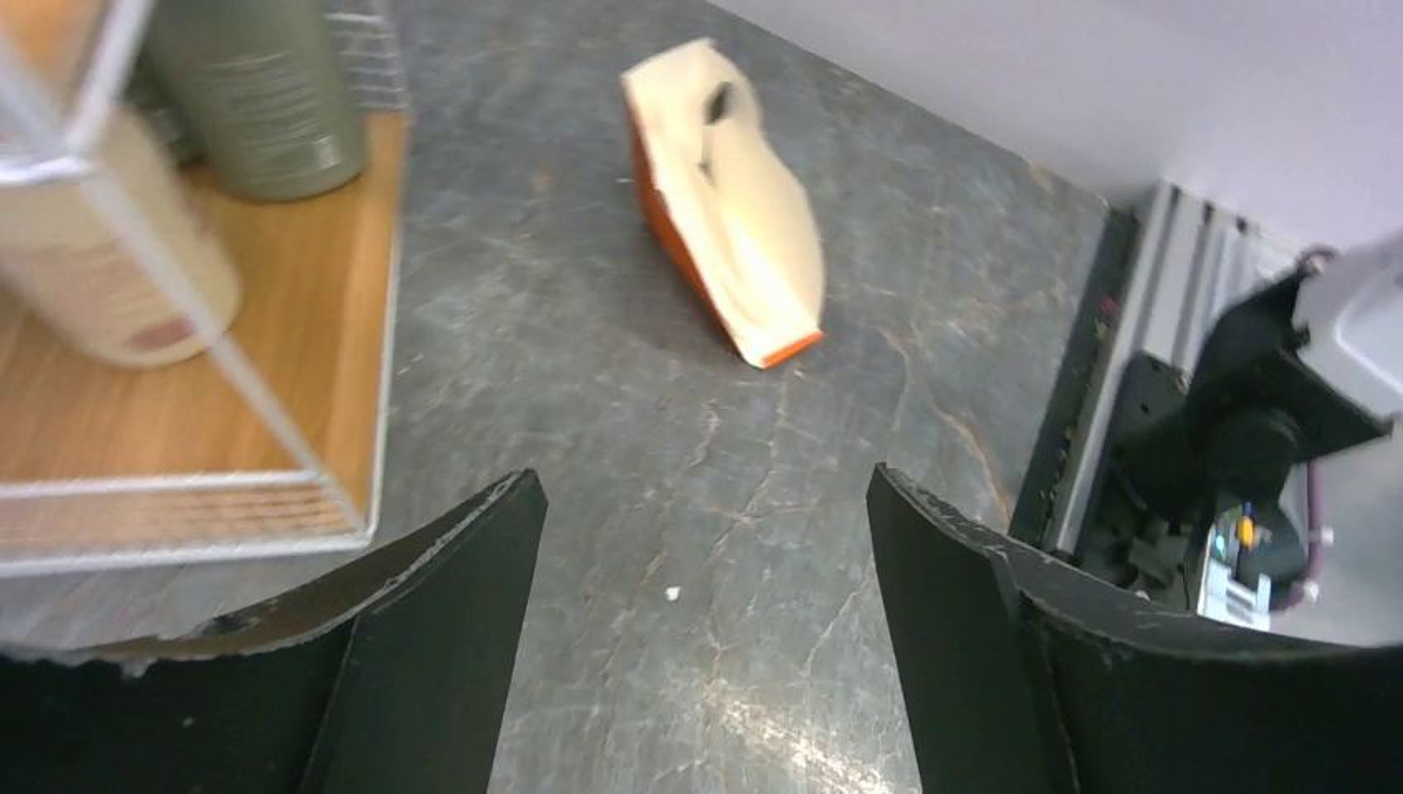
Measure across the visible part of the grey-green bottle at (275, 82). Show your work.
Real size ≈ 7.9 cm
Endpoints: (187, 116), (336, 60)
Size in the image = √((336 − 187)² + (116 − 60)²) = 159 px
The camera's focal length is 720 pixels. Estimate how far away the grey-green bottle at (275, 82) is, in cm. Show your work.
Depth = focal length × real size / size in the image = 720 × 7.9 / 159 = 35.8 cm
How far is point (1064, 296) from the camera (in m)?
0.521
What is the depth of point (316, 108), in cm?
38.9
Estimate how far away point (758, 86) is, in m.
0.578
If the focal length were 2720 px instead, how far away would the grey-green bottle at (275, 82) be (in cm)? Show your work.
Depth = focal length × real size / size in the image = 2720 × 7.9 / 159 = 135.1 cm
